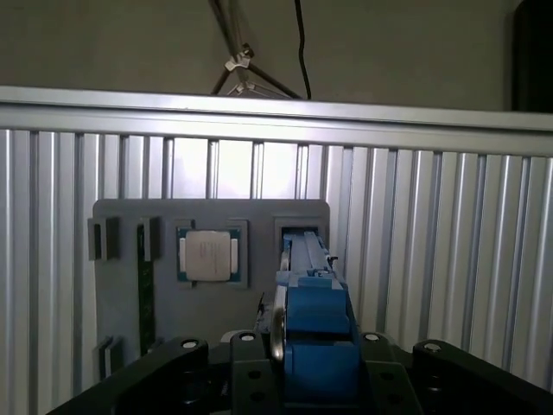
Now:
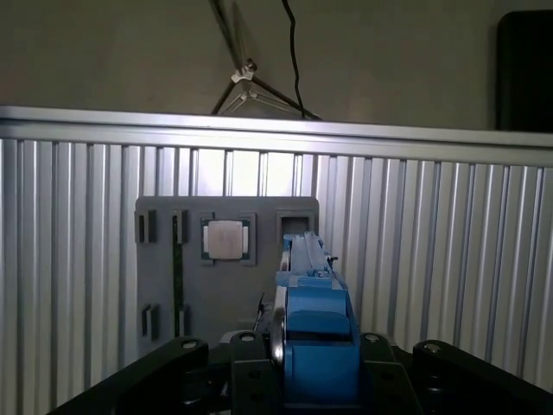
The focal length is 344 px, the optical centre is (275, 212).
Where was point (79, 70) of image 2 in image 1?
[62, 62]
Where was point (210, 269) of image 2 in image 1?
[189, 292]
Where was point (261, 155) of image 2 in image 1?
[255, 146]
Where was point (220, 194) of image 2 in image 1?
[203, 196]
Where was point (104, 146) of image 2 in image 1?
[52, 134]
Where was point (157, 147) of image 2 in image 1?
[121, 135]
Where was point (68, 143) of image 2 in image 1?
[6, 131]
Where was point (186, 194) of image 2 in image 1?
[158, 196]
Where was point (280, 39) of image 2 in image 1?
[279, 27]
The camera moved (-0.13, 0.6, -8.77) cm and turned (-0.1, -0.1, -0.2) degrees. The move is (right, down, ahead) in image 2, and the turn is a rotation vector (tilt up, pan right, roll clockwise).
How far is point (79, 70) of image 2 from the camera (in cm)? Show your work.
In image 1: (62, 62)
Lens distortion: small
With the camera's turn undone = (62, 62) rotated by (0.1, 0.1, 0.2) degrees = (63, 61)
Disparity in x = 63 - 79 = -16 px
Pixels from centre = 63 - 275 = -212 px
Depth = (focal length · move right - pixels from centre · move ahead) / disparity = (344 · (-0.13) - (-212) · (-8.77)) / (-16) = (-44.72 - 1859.24) / (-16) = -1903.96 / (-16) = 119.0 cm
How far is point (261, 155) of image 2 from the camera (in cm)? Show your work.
In image 1: (255, 146)
Lens distortion: small
With the camera's turn undone = (255, 146) rotated by (0.1, 0.1, 0.2) degrees = (256, 145)
Disparity in y = 145 - 155 = -10 px
Pixels from centre = 145 - 212 = -67 px
Depth = (focal length · move down - pixels from centre · move ahead) / disparity = (344 · 0.6 - (-67) · (-8.77)) / (-10) = (206.4 - 587.59) / (-10) = -381.19 / (-10) = 38.1 cm
